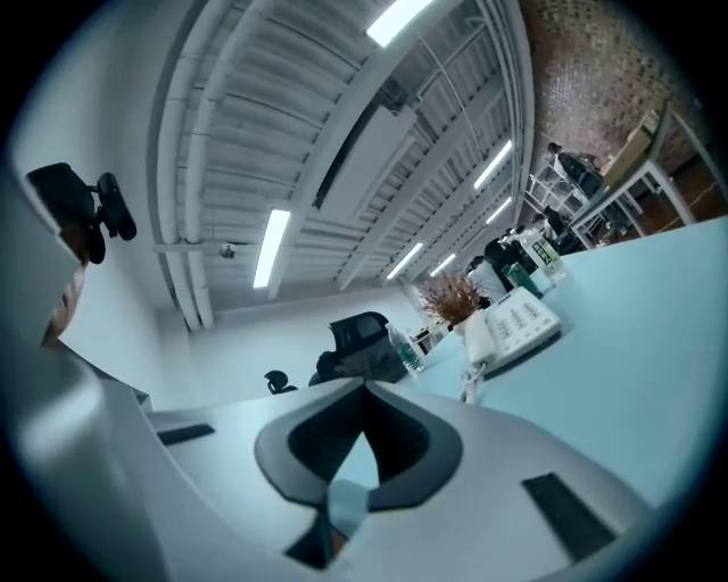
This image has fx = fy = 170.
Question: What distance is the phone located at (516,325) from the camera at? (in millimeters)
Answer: 249 millimeters.

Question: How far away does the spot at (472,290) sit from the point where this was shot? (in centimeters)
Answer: 47.0 centimeters.

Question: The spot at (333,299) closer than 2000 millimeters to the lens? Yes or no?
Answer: No.

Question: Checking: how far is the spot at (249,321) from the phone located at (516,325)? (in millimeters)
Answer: 3177 millimeters.

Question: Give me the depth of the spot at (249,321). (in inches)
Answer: 98.8 inches.

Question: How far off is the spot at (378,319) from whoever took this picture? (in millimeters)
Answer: 909 millimeters.

